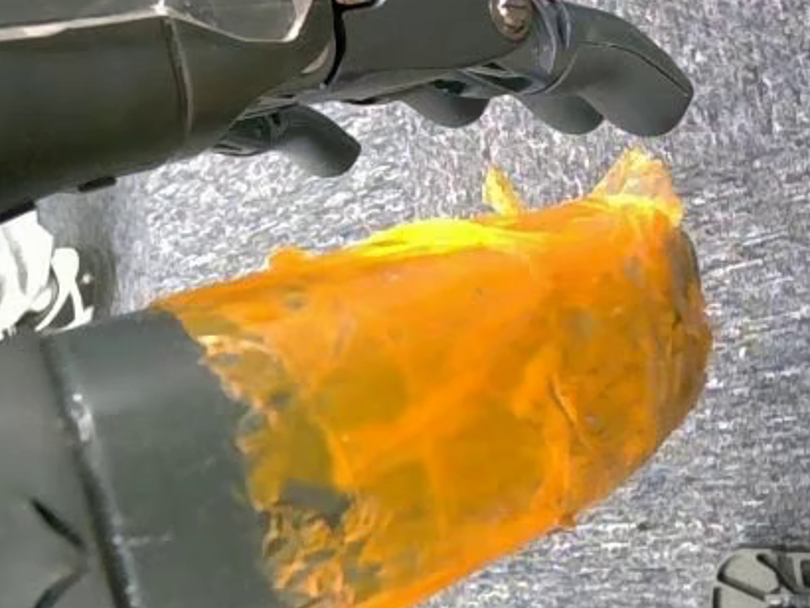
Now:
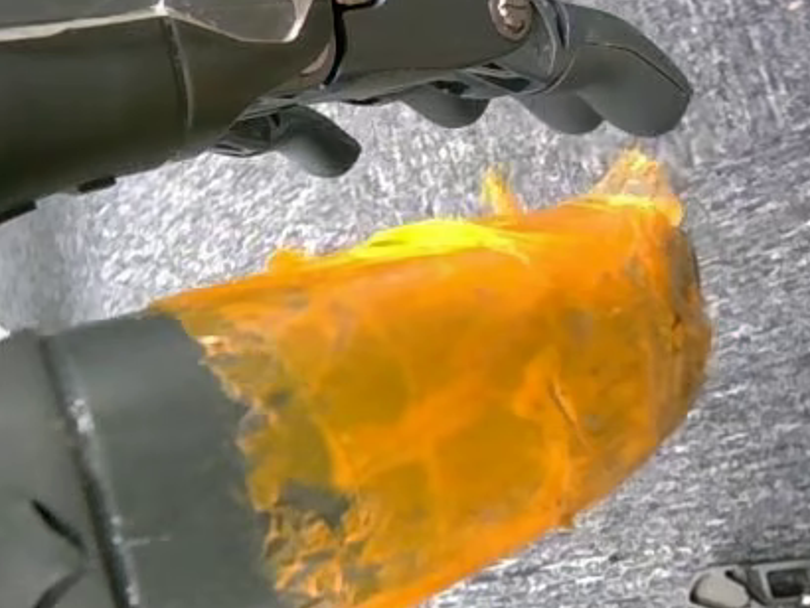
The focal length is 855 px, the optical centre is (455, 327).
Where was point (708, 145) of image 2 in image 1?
[790, 112]
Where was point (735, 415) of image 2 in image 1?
[786, 397]
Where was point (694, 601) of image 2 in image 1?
[721, 579]
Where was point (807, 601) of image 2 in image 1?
out of view
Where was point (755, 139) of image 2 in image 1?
out of view
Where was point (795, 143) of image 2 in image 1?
out of view
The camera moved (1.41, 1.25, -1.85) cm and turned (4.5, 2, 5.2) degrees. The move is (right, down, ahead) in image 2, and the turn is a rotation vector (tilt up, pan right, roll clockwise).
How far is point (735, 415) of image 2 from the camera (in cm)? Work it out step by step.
Match in image 1: (786, 397)
Lens distortion: small
With the camera's turn undone = (786, 397) rotated by (-4.5, -2, -5.2) degrees = (763, 435)
Parallax in x = 763 - 735 = 28 px
Pixels from centre = 763 - 455 = 308 px
Depth = (focal length * move right - pixels from centre * move ahead) / parallax = (855 * 1.41 - 308 * (-1.85)) / 28 = (1205.55 - (-569.8)) / 28 = 1775.35 / 28 = 63.4 cm
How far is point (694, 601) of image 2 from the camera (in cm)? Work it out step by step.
Match in image 1: (721, 579)
Lens distortion: small
With the camera's turn undone = (721, 579) rotated by (-4.5, -2, -5.2) degrees = (720, 626)
Parallax in x = 720 - 694 = 26 px
Pixels from centre = 720 - 455 = 265 px
Depth = (focal length * move right - pixels from centre * move ahead) / parallax = (855 * 1.41 - 265 * (-1.85)) / 26 = (1205.55 - (-490.25)) / 26 = 1695.8 / 26 = 65.2 cm
